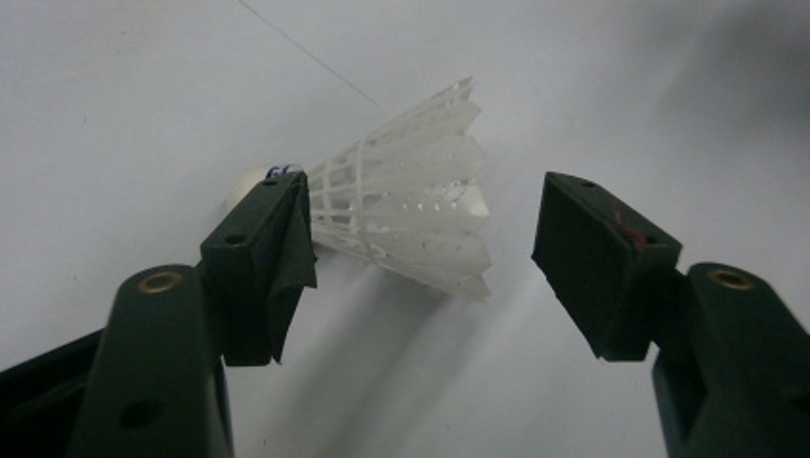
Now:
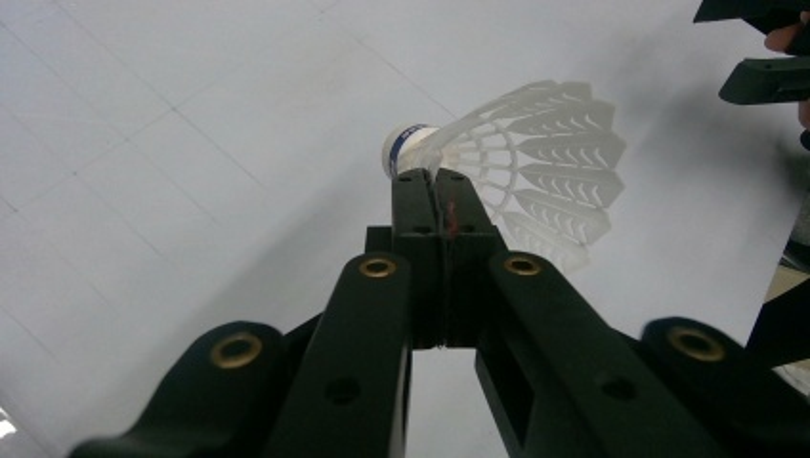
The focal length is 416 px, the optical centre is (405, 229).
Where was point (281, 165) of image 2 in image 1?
[21, 187]
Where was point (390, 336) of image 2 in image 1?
on the gripper
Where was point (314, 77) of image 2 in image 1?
[96, 25]
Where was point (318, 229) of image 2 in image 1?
[79, 302]
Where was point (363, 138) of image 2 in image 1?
[177, 127]
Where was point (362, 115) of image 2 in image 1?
[177, 86]
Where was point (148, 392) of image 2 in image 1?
out of view
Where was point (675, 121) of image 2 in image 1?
[724, 52]
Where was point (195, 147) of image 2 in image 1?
out of view
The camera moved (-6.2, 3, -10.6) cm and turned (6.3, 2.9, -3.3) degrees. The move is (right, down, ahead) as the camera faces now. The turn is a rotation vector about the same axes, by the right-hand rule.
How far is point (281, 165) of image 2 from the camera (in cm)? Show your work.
Same point in image 1: (21, 187)
Lens distortion: small
Corrected for the turn = (21, 187) rotated by (-6.3, -2.9, 3.3) degrees = (-15, 208)
Disparity in x = -15 − 281 = -296 px
Pixels from centre = -15 − 405 = -420 px
Depth = (focal length × move right − pixels from centre × move ahead) / disparity = (416 × (-6.2) − (-420) × (-10.6)) / (-296) = (-2579.2 − 4452) / (-296) = -7031.2 / (-296) = 23.8 cm
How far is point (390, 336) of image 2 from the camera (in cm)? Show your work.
Same point in image 1: it moves with the camera, so can't triangulate
Depth by eye ≈ 6.3 cm
